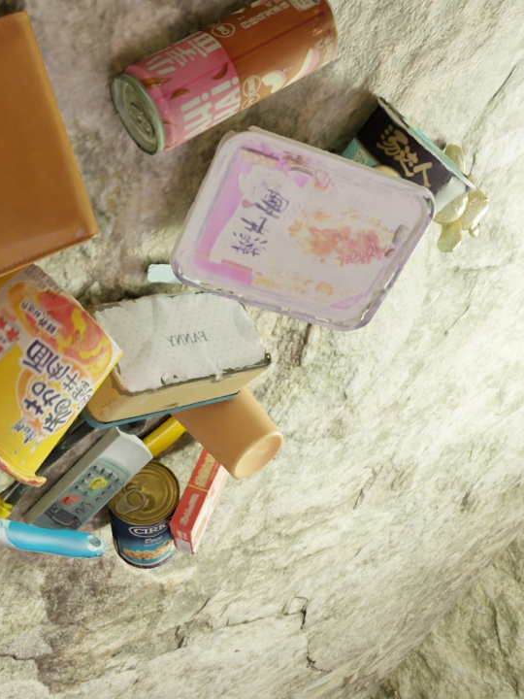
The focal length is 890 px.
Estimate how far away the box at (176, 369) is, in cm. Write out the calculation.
Edge pixels: (89, 400), (271, 364)
Real size ≈ 15.1 cm
Apparent size = √((271 − 89)² + (400 − 364)²) = 186 px
Depth = focal length × real size ÷ apparent size = 890 × 15.1 ÷ 186 = 72.3 cm
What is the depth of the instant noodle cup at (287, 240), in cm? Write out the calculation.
Edge pixels: (195, 196), (402, 269)
Real size ≈ 17.0 cm
Apparent size = √((402 − 195)² + (269 − 196)²) = 219 px
Depth = focal length × real size ÷ apparent size = 890 × 17.0 ÷ 219 = 69.1 cm
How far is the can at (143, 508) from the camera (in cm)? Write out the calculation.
Edge pixels: (151, 461), (144, 568)
Real size ≈ 11.4 cm
Apparent size = √((151 − 144)² + (568 − 461)²) = 107 px
Depth = focal length × real size ÷ apparent size = 890 × 11.4 ÷ 107 = 94.8 cm
